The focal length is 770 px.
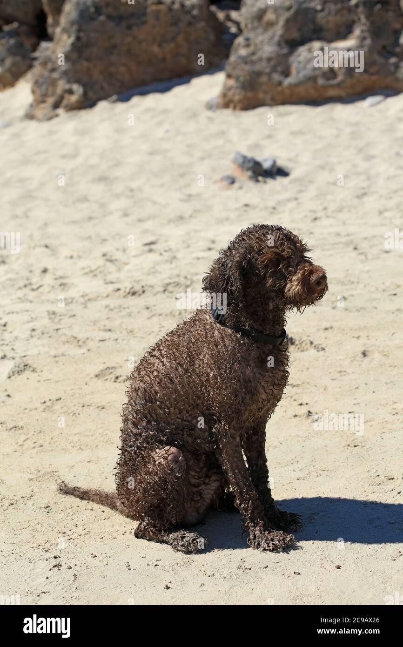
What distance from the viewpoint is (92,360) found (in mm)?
6949

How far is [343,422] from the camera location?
5586 millimetres

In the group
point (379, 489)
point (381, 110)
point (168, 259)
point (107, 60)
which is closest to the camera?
point (379, 489)

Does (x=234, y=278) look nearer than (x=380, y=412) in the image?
Yes

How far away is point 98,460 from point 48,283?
339cm

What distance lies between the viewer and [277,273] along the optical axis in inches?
153

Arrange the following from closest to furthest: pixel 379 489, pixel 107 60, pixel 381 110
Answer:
pixel 379 489 → pixel 381 110 → pixel 107 60

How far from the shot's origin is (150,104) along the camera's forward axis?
42.6 ft

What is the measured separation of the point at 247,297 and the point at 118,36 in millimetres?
10793

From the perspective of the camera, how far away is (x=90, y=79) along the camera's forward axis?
44.8ft

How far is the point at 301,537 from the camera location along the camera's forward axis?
4305 mm

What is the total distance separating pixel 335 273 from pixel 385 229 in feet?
3.58

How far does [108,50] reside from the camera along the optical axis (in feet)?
44.4

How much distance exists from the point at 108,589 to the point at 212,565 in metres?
0.57

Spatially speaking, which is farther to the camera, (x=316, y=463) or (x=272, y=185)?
(x=272, y=185)

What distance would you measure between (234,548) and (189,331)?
122 cm

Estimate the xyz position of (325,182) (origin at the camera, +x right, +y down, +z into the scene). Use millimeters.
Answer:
(1596, -1825, 9898)

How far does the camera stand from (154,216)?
9758mm

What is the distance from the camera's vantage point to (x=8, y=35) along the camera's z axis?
15.9 metres

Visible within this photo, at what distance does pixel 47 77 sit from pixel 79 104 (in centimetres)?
99

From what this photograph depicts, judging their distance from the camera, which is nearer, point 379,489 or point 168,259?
point 379,489

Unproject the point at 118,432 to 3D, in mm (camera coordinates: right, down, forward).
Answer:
(-631, 826, 5820)

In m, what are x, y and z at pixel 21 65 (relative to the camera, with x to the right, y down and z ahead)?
(-3.65, -5.22, 15.54)
